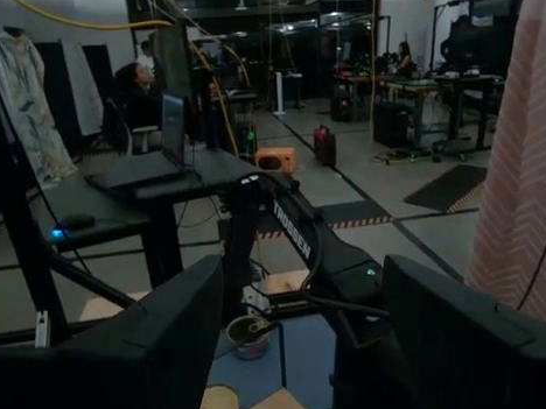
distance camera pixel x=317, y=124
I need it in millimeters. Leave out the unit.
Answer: 6176
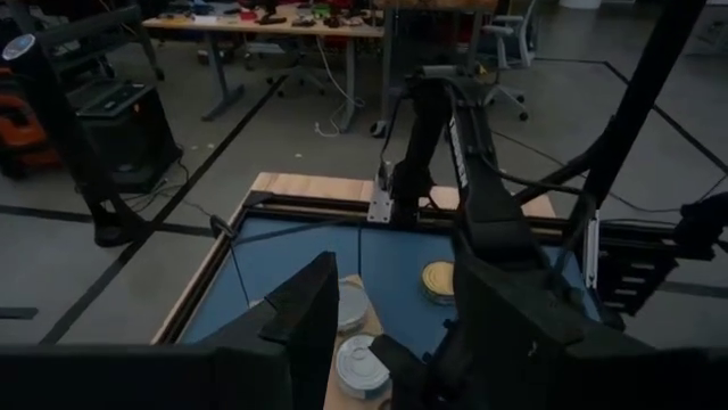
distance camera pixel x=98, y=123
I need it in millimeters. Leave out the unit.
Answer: 2065
